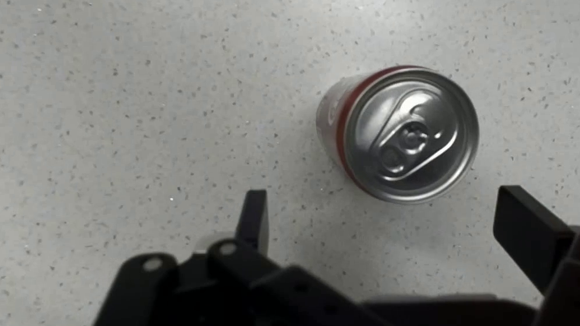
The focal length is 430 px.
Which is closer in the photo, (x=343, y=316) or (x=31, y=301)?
(x=343, y=316)

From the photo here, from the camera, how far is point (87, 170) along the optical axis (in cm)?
27.2

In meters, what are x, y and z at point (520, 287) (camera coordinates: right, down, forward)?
(0.163, 0.088, 0.298)

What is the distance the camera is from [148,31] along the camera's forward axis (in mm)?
261

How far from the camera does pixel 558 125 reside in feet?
0.93

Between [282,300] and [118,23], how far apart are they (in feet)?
0.75

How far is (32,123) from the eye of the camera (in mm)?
266

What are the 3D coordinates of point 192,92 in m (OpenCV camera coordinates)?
(-0.061, -0.044, 0.268)

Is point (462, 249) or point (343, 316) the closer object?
point (343, 316)

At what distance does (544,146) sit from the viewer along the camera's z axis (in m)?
0.28

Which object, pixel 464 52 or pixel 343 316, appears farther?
pixel 464 52

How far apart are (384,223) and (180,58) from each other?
169 mm

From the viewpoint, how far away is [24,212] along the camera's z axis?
274 mm

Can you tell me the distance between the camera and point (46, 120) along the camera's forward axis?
0.27 meters

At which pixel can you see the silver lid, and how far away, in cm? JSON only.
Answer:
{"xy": [412, 135], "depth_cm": 17.0}

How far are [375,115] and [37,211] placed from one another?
0.23 meters

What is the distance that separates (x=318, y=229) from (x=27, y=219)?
186 mm

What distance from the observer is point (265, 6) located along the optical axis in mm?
263
